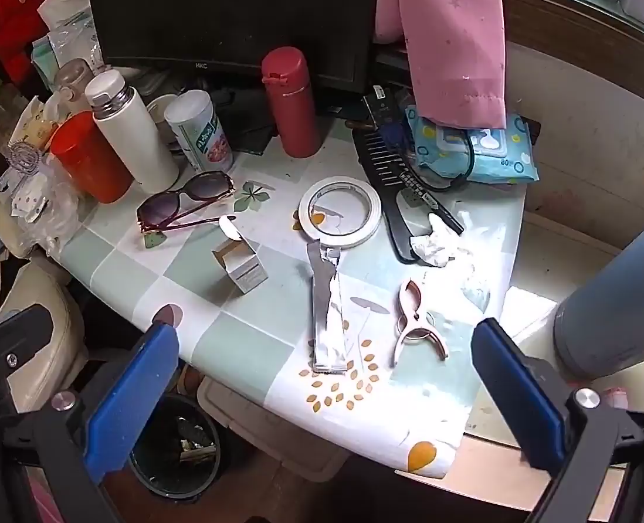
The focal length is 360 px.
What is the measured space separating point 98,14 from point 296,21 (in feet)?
1.301

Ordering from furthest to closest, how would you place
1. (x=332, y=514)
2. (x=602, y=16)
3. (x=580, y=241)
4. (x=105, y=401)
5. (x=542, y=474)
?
1. (x=332, y=514)
2. (x=580, y=241)
3. (x=542, y=474)
4. (x=602, y=16)
5. (x=105, y=401)

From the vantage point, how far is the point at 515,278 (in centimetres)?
53.4

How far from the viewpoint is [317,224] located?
1.499 ft

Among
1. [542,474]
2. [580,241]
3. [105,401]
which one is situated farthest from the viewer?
[580,241]

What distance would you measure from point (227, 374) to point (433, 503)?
0.894 metres

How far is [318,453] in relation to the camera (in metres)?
0.513

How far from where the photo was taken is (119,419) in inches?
3.08

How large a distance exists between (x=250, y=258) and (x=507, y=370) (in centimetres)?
31.5

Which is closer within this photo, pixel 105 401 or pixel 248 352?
pixel 105 401

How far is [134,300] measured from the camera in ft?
1.405

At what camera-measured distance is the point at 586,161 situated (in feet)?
1.494

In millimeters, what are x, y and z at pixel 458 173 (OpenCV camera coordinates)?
(170, -107, 419)

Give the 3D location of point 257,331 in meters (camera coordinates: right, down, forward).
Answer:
(-0.072, 0.080, 0.400)

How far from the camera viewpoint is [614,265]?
359 millimetres

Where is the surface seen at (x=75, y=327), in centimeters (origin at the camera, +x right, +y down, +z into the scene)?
(-60.1, 17.8, 73.3)

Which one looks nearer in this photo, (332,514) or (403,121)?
(403,121)

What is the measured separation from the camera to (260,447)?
52.9 centimetres

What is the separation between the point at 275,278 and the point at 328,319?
0.280ft

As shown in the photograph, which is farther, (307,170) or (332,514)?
(332,514)

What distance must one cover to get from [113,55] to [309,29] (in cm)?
40.2

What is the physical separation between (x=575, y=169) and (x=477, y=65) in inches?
12.34

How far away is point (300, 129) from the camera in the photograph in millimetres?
462
